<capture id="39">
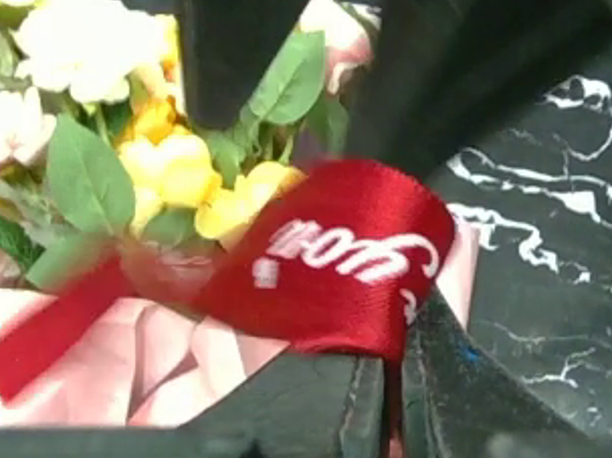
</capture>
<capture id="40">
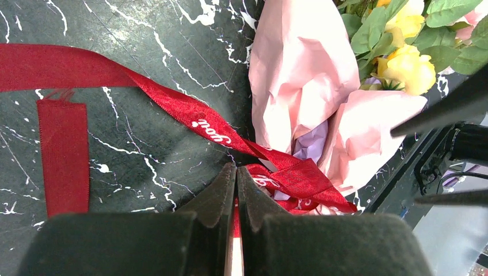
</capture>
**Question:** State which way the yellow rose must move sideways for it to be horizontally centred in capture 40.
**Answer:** left

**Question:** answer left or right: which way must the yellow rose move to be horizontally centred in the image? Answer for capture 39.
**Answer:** right

